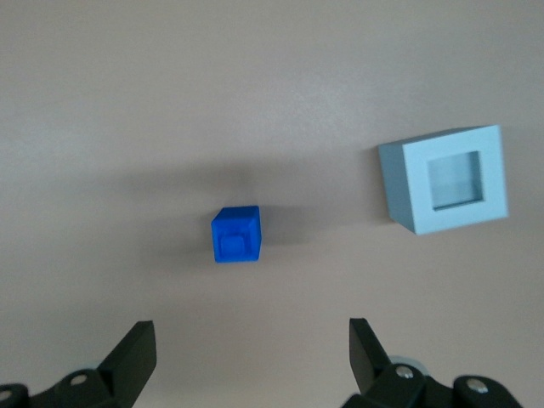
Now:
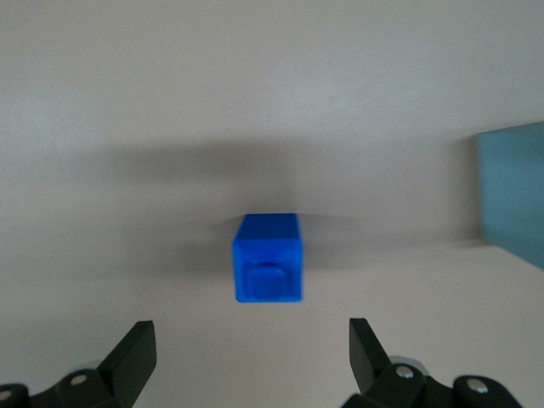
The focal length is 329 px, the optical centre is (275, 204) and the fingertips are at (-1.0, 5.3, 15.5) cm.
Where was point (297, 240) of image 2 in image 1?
[254, 219]
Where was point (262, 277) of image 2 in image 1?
[230, 243]
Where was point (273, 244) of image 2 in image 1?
[238, 222]
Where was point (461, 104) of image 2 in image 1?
[365, 126]
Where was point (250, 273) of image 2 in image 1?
[222, 240]
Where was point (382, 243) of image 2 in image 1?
[321, 224]
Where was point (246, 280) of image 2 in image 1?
[220, 246]
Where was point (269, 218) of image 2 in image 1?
[238, 208]
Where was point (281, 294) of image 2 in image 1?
[244, 254]
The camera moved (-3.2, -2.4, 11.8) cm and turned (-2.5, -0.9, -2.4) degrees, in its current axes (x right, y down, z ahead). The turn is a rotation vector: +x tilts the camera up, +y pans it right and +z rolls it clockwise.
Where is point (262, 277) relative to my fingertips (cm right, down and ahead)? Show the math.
Same point in image 1: (230, 243)
Lens distortion: small
With the camera's turn undone = (230, 243) rotated by (2.5, 0.9, 2.4) degrees = (234, 227)
Disparity in y = 227 - 277 = -50 px
Pixels from centre = 227 - 204 = 23 px
Depth = (focal length * move down - pixels from centre * move ahead) / disparity = (329 * (-2.4) - 23 * 11.8) / (-50) = (-789.6 - 271.4) / (-50) = -1061 / (-50) = 21.2 cm
Right of the camera = (x - centre x) * depth / focal length = (262 - 275) * 21.2 / 329 = -0.8 cm
Down from the camera = (y - centre y) * depth / focal length = (277 - 204) * 21.2 / 329 = 4.7 cm
Offset = (right, down, depth) - fingertips = (-0.8, 4.7, 21.2) - (-1.0, 5.3, 15.5) = (0.2, -0.6, 5.7) cm
Between the fingers? no
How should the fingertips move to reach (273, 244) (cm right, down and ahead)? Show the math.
Same point in image 1: (238, 222)
Lens distortion: small
With the camera's turn undone = (238, 222) rotated by (2.5, 0.9, 2.4) degrees = (243, 206)
Disparity in y = 206 - 244 = -38 px
Pixels from centre = 206 - 204 = 2 px
Depth = (focal length * move down - pixels from centre * move ahead) / disparity = (329 * (-2.4) - 2 * 11.8) / (-38) = (-789.6 - 23.6) / (-38) = -813.2 / (-38) = 21.4 cm
Right of the camera = (x - centre x) * depth / focal length = (273 - 275) * 21.4 / 329 = -0.1 cm
Down from the camera = (y - centre y) * depth / focal length = (244 - 204) * 21.4 / 329 = 2.6 cm
Offset = (right, down, depth) - fingertips = (-0.1, 2.6, 21.4) - (-1.0, 5.3, 15.5) = (0.9, -2.7, 5.9) cm
Between the fingers? no
